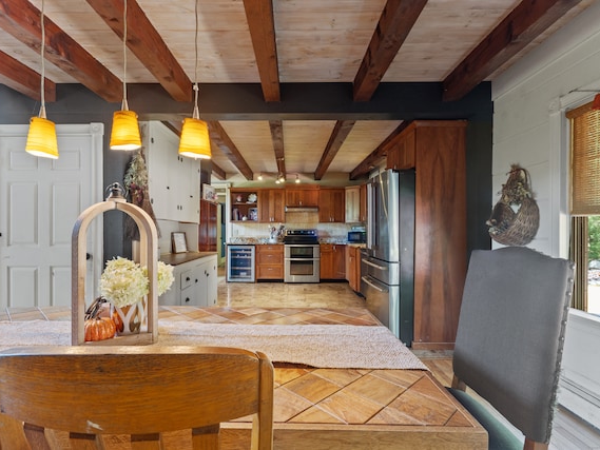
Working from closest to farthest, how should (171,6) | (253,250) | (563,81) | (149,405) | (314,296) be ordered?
(149,405)
(171,6)
(563,81)
(314,296)
(253,250)

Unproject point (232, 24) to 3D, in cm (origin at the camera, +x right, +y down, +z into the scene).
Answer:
(-44, -129, 205)

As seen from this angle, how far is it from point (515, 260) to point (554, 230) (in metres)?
1.57

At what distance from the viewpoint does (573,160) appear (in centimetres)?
222

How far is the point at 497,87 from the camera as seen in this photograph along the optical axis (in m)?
2.92

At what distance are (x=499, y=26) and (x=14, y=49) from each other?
3.43 m

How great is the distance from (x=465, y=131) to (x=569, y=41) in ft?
3.54

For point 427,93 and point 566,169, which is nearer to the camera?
point 566,169

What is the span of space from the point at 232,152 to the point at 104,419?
15.5ft

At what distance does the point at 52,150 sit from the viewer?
1.50m

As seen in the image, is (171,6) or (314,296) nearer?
(171,6)

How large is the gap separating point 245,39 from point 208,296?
3069 mm

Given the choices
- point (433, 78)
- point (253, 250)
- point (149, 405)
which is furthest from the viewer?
point (253, 250)

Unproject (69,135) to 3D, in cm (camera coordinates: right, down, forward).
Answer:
(-215, -83, 289)

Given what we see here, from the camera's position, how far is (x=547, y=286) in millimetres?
957

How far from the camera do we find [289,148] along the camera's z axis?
513 centimetres

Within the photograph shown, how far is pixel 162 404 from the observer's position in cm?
42

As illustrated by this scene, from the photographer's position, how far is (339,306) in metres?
4.85

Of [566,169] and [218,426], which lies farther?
[566,169]

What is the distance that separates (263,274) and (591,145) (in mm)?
5575

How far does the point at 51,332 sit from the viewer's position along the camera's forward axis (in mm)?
1178

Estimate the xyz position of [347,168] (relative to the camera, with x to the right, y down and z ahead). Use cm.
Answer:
(100, -121, 687)

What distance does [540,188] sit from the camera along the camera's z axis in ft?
8.05
